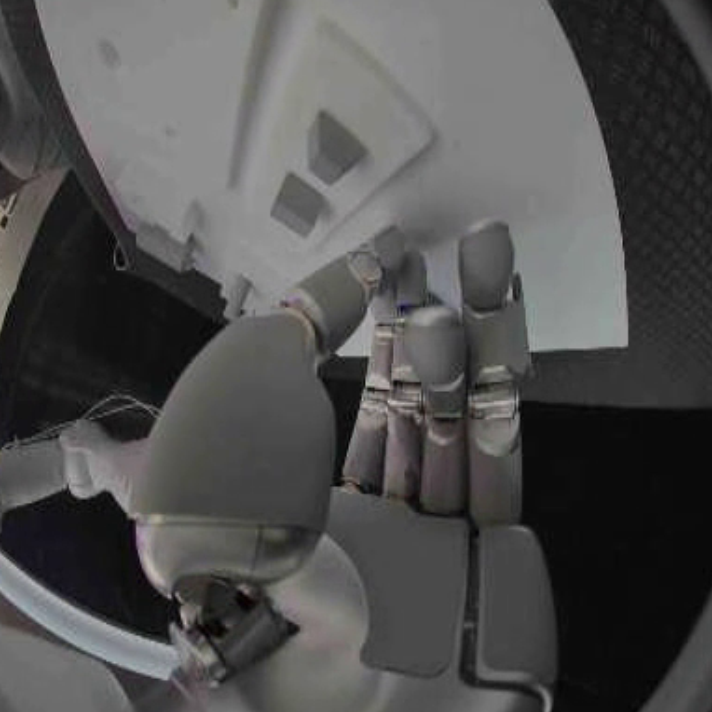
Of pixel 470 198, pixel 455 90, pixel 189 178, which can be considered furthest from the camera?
pixel 189 178

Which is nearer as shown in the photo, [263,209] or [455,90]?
[455,90]

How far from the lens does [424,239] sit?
0.122 m

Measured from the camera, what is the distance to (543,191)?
75 mm

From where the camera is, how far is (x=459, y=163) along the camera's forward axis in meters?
0.081

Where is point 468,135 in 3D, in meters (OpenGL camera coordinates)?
(0.041, 0.062, -0.071)

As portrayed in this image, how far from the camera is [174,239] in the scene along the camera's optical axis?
20.0 centimetres

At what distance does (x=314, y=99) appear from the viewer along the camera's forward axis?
7.0 centimetres

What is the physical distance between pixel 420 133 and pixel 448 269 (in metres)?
0.074

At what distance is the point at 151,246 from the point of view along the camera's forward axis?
192 millimetres

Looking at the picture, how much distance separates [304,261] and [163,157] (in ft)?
0.389

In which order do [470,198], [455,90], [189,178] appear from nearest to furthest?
[455,90] → [470,198] → [189,178]

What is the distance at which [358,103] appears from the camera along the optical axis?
0.222ft

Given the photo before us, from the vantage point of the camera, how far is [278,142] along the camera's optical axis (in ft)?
0.292

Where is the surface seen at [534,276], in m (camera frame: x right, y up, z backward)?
(0.095, 0.032, -0.113)

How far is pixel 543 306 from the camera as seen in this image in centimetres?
12.9

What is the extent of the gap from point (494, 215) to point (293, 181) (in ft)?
0.298

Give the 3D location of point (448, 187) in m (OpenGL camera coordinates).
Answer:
(0.039, 0.056, -0.092)

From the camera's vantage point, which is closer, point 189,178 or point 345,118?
point 345,118

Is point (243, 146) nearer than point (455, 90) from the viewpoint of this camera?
No

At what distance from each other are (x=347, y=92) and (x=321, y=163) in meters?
0.022

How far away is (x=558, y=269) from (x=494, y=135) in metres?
0.069

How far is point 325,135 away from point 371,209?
0.049m
